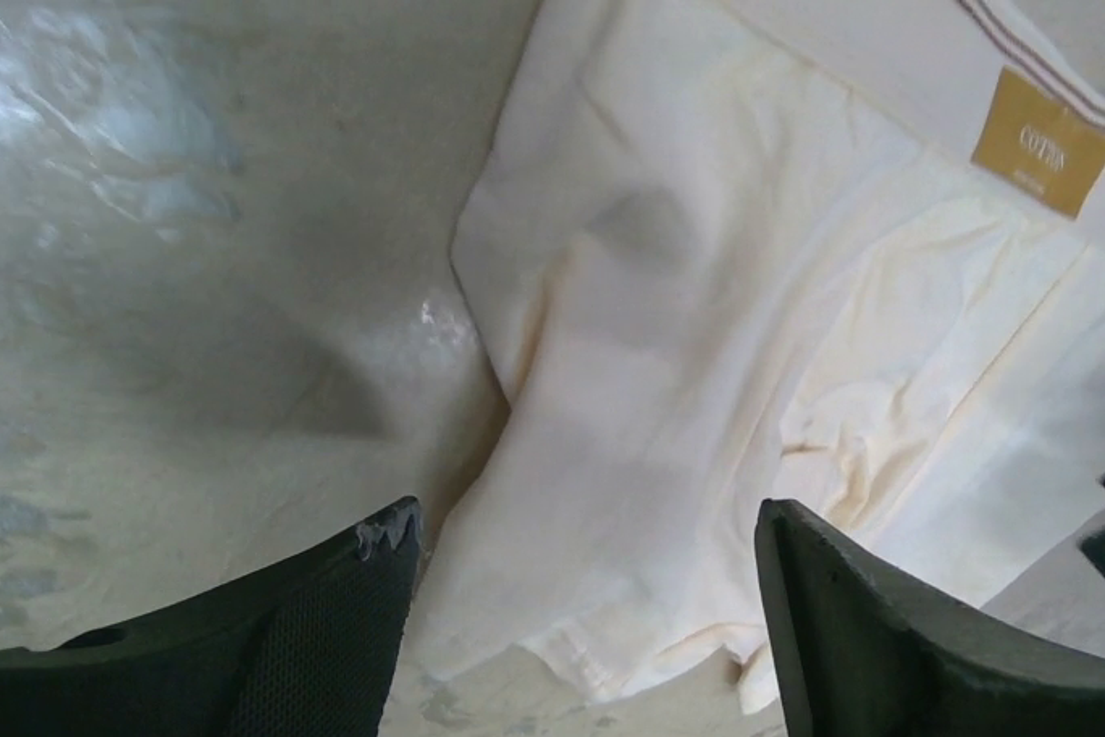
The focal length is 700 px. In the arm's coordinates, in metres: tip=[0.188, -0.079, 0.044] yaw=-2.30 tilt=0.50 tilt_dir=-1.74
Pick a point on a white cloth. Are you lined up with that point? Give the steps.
White cloth: at (794, 315)
Going straight down, the gripper lands at: (549, 423)
Error right in the picture ≈ 0.072 m
Error up in the picture ≈ 0.016 m
Picture right, in the arm's axes = (cos(yaw), sin(yaw)) = (cos(-2.30), sin(-2.30)) = (-0.666, -0.746)
Picture up, in the arm's axes = (-sin(yaw), cos(yaw)) = (0.746, -0.666)
Move = error right × picture right + error up × picture up = 0.072 × (-0.666, -0.746) + 0.016 × (0.746, -0.666) = (-0.036, -0.064) m
Goal = tip + move = (0.188, -0.079) + (-0.036, -0.064) = (0.152, -0.143) m
Distance to move = √((-0.036)² + (-0.064)²) = 0.073 m
Lined up (within 0.02 m)? 0.073 ≥ 0.02, so no
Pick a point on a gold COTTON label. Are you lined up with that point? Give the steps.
Gold COTTON label: at (1041, 146)
Going straight down, the gripper lands at: (549, 423)
Error right in the picture ≈ 0.150 m
Error up in the picture ≈ 0.056 m
Picture right, in the arm's axes = (cos(yaw), sin(yaw)) = (cos(-2.30), sin(-2.30)) = (-0.666, -0.746)
Picture up, in the arm's axes = (-sin(yaw), cos(yaw)) = (0.746, -0.666)
Move = error right × picture right + error up × picture up = 0.150 × (-0.666, -0.746) + 0.056 × (0.746, -0.666) = (-0.058, -0.149) m
Goal = tip + move = (0.188, -0.079) + (-0.058, -0.149) = (0.130, -0.228) m
Distance to move = √((-0.058)² + (-0.149)²) = 0.160 m
Lined up (within 0.02 m)? 0.160 ≥ 0.02, so no
